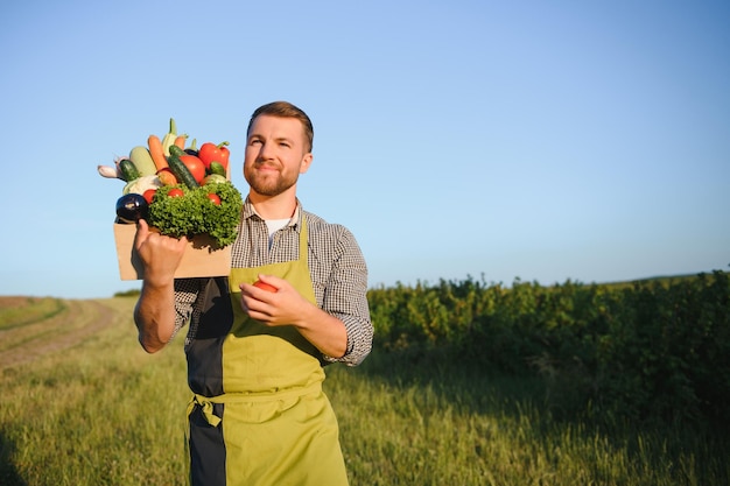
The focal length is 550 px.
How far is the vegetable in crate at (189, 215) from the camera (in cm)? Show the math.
Opposite edges: (147, 215), (241, 215)
True size ≈ 38.6 cm
Apparent size = 241 - 147 = 94 px
Depth = focal length · true size / apparent size = 550 · 38.6 / 94 = 225.9 cm
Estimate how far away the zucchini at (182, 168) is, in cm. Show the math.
Opposite edges: (170, 146), (198, 187)
True size ≈ 21.3 cm
Apparent size = √((198 - 170)² + (187 - 146)²) = 50 px
Depth = focal length · true size / apparent size = 550 · 21.3 / 50 = 234.3 cm
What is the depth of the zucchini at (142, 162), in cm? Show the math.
Opposite edges: (135, 146), (148, 175)
True size ≈ 15.2 cm
Apparent size = √((148 - 135)² + (175 - 146)²) = 32 px
Depth = focal length · true size / apparent size = 550 · 15.2 / 32 = 261.2 cm
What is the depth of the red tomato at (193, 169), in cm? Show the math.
Opposite edges: (182, 155), (202, 182)
True size ≈ 15.1 cm
Apparent size = √((202 - 182)² + (182 - 155)²) = 34 px
Depth = focal length · true size / apparent size = 550 · 15.1 / 34 = 244.3 cm
